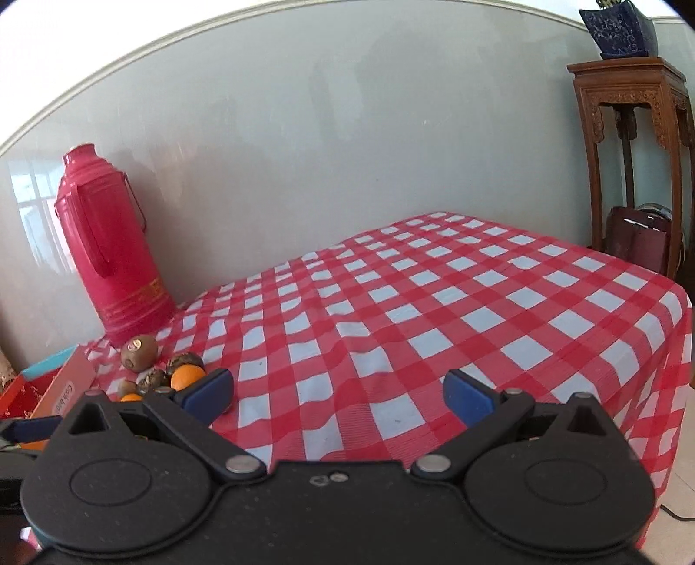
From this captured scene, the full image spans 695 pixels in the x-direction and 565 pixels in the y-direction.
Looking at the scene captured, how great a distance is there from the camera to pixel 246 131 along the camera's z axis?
54.4 cm

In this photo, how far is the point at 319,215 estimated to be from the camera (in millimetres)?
629

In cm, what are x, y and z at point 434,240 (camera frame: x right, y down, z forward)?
(15.1, -8.6, 49.6)

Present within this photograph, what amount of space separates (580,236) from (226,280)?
3.417 ft

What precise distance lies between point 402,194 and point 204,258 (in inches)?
16.84

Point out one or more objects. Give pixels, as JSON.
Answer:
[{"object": "wooden stand", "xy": [626, 138]}]

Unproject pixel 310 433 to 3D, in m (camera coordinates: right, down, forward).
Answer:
(-0.020, 0.097, 0.211)

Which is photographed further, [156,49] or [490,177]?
[490,177]

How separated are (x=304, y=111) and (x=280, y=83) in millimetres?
78

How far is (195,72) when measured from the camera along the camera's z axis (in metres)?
0.476

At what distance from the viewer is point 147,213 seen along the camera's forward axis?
1.783 feet

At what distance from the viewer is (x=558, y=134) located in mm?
689

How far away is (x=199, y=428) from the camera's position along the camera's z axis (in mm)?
68

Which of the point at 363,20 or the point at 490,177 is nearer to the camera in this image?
the point at 363,20

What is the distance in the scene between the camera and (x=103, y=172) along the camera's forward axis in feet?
1.296

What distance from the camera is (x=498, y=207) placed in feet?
2.348

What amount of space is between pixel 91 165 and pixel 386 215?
22.82 inches

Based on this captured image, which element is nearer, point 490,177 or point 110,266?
point 110,266
